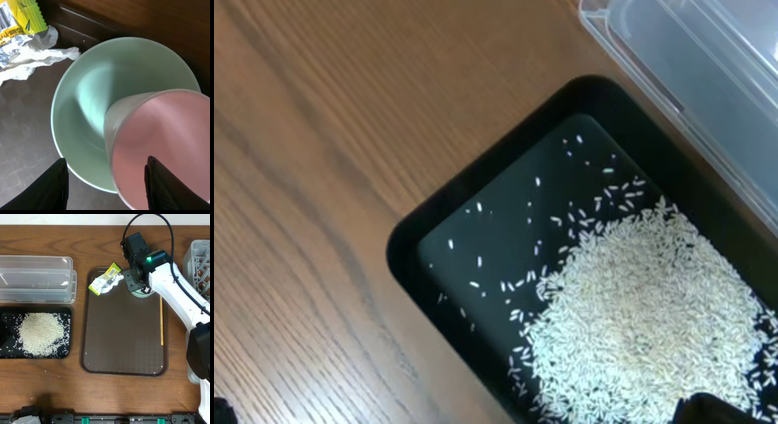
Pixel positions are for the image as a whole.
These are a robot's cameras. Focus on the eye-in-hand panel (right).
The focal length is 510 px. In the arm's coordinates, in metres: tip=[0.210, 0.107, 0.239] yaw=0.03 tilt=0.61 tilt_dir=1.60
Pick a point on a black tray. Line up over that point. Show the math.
Black tray: at (450, 241)
Spot straight below the gripper: (451, 349)
Error right in the image ≈ -0.001 m
Error up in the image ≈ 0.072 m
Image right, in the arm's axes = (cos(yaw), sin(yaw)) = (cos(0.03), sin(0.03)) = (1.000, 0.030)
Image up, in the arm's axes = (-sin(yaw), cos(yaw)) = (-0.030, 1.000)
Move = error right × image right + error up × image up = -0.001 × (1.000, 0.030) + 0.072 × (-0.030, 1.000) = (-0.003, 0.072) m
Target = tip + move = (0.210, 0.107) + (-0.003, 0.072) = (0.207, 0.179) m
Distance to move = √((-0.003)² + 0.072²) = 0.072 m
Lined up to begin with (within 0.02 m)? 0.072 ≥ 0.02, so no
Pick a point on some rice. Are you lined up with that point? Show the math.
Rice: at (637, 328)
Spot straight below the gripper: (451, 349)
Error right in the image ≈ 0.123 m
Error up in the image ≈ 0.014 m
Image right, in the arm's axes = (cos(yaw), sin(yaw)) = (cos(0.03), sin(0.03)) = (1.000, 0.030)
Image up, in the arm's axes = (-sin(yaw), cos(yaw)) = (-0.030, 1.000)
Move = error right × image right + error up × image up = 0.123 × (1.000, 0.030) + 0.014 × (-0.030, 1.000) = (0.123, 0.018) m
Target = tip + move = (0.210, 0.107) + (0.123, 0.018) = (0.333, 0.125) m
Distance to move = √(0.123² + 0.018²) = 0.124 m
Lined up (within 0.02 m)? 0.124 ≥ 0.02, so no
